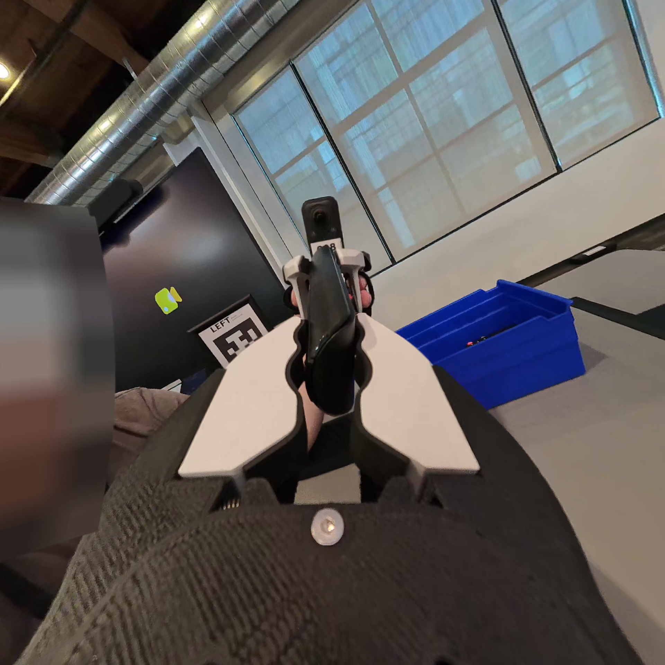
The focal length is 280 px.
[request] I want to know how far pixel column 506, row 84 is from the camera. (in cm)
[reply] 229
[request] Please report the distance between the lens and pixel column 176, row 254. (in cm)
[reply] 159
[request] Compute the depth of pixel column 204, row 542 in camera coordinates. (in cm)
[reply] 5
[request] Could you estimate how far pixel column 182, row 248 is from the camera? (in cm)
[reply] 157
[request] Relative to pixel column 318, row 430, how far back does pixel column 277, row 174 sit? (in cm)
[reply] 236
